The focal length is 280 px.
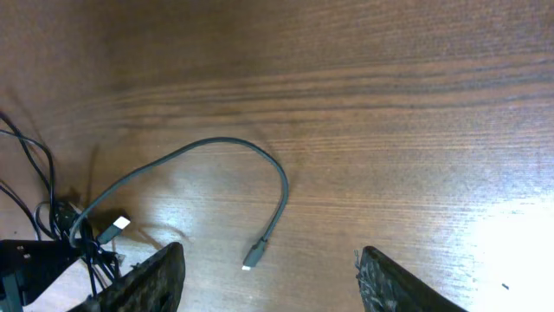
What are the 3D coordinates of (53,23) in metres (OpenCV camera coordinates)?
(-0.216, -0.128, 0.271)

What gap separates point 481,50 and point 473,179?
0.264ft

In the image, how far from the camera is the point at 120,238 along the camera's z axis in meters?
0.326

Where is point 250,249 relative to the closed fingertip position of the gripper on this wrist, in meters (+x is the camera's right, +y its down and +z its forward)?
(-0.022, 0.053, 0.168)

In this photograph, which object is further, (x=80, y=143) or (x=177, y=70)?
(x=80, y=143)

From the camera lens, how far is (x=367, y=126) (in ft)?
0.647

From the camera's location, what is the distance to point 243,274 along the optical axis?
27.6cm

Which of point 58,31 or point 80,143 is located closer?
point 58,31

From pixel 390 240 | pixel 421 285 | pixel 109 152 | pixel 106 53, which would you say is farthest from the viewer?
pixel 109 152

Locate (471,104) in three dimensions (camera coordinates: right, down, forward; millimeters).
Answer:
(122, -31, 172)

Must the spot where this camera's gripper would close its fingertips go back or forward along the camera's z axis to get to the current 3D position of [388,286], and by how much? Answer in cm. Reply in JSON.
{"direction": "back", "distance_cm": 2.2}

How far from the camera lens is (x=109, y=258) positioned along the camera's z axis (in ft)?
1.090

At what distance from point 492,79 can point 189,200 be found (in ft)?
0.833

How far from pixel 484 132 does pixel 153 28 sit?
0.844 ft

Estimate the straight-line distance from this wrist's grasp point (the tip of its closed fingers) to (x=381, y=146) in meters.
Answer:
0.134

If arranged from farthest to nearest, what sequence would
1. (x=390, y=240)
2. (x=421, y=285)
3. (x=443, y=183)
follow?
1. (x=390, y=240)
2. (x=443, y=183)
3. (x=421, y=285)

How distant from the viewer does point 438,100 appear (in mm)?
178

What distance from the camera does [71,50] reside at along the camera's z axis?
27.3cm

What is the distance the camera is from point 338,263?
236mm

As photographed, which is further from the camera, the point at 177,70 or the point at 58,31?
the point at 58,31

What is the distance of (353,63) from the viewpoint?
0.189 metres

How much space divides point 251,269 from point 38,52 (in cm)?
31.1

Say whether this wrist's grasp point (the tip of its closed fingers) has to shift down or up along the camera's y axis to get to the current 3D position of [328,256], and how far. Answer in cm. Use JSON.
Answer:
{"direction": "down", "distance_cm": 5.0}

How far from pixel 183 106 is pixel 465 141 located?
0.705 ft

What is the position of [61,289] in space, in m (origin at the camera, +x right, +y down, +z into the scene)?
(-0.312, 0.195, 0.406)

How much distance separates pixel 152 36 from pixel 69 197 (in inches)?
9.16

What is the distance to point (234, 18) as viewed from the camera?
209 mm
